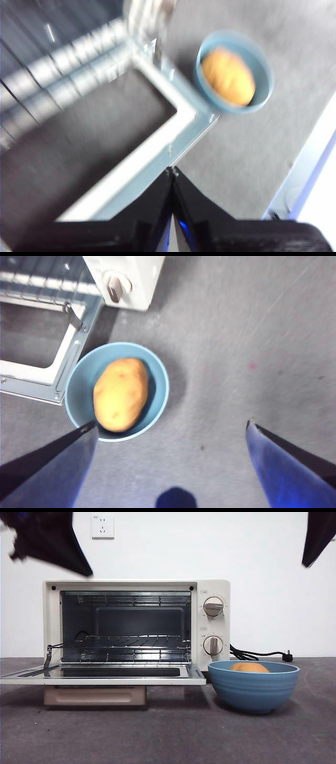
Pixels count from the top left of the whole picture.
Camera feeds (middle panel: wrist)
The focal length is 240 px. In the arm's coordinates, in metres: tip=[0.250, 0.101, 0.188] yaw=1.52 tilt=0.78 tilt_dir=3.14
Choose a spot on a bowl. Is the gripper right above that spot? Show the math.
Bowl: pixel (158, 382)
Going straight down, the gripper lands at: (176, 457)
Gap right in the picture ≈ -0.025 m
Gap up in the picture ≈ 0.090 m
Picture right, in the arm's axes = (cos(yaw), sin(yaw)) = (cos(1.52), sin(1.52)) = (0.051, 0.999)
Picture up, in the arm's axes = (-sin(yaw), cos(yaw)) = (-0.999, 0.051)
Move = gap right × picture right + gap up × picture up = -0.025 × (0.051, 0.999) + 0.090 × (-0.999, 0.051) = (-0.091, -0.020) m
New position = tip + move = (0.250, 0.101) + (-0.091, -0.020) = (0.159, 0.081) m
Distance to move = √((-0.091)² + (-0.020)²) = 0.093 m
Lined up (within 0.02 m)? 0.093 ≥ 0.02, so no
